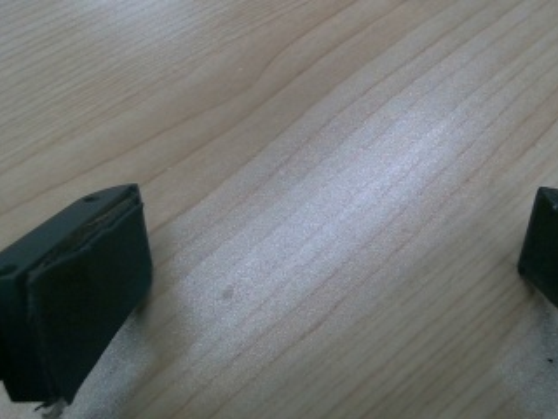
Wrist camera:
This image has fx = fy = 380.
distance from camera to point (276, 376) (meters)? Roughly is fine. I'd say 0.09 m.
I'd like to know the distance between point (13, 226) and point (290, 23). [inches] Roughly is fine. Roughly 4 in.
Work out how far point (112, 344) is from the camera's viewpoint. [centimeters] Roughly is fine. 9 cm or so.
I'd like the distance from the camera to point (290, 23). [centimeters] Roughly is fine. Close to 13 cm.
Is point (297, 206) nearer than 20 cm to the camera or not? Yep
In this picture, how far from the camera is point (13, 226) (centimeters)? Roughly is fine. I'd say 10 cm.
